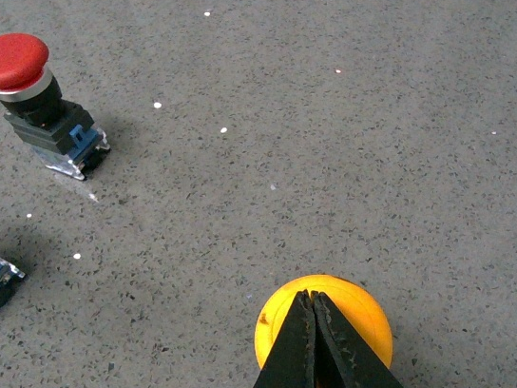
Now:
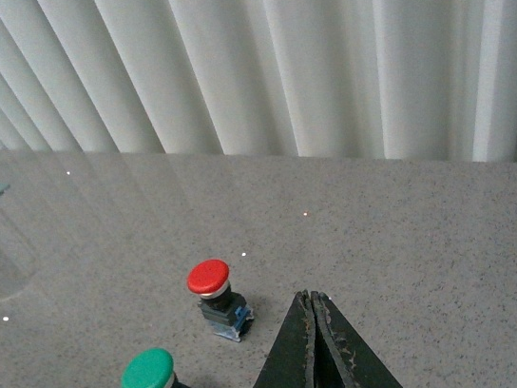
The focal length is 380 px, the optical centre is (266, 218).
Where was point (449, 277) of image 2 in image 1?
[391, 114]
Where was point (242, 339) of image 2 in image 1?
[88, 176]
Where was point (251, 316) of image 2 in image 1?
[105, 145]
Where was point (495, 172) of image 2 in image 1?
out of view
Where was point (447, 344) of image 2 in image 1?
[377, 200]
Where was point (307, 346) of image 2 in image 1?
on the gripper
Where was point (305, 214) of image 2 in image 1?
[207, 14]
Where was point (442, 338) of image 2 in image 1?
[372, 191]
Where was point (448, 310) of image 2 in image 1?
[384, 156]
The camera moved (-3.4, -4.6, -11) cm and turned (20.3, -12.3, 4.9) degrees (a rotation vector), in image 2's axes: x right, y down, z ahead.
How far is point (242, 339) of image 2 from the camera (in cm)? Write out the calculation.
Match in image 1: (88, 176)
Lens distortion: small
Corrected for the turn = (88, 176) rotated by (-20.3, 12.3, -4.9) degrees = (180, 323)
Disparity in x = 180 - 242 = -62 px
Pixels from centre = 180 - 266 = -86 px
Depth = (focal length × move right - pixels from centre × move ahead) / disparity = (380 × (-3.4) - (-86) × (-11)) / (-62) = (-1292 - 946) / (-62) = -2238 / (-62) = 36.1 cm
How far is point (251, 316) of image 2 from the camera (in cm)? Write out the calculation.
Match in image 1: (105, 145)
Lens distortion: small
Corrected for the turn = (105, 145) rotated by (-20.3, 12.3, -4.9) degrees = (195, 292)
Disparity in x = 195 - 251 = -56 px
Pixels from centre = 195 - 266 = -71 px
Depth = (focal length × move right - pixels from centre × move ahead) / disparity = (380 × (-3.4) - (-71) × (-11)) / (-56) = (-1292 - 781) / (-56) = -2073 / (-56) = 37.0 cm
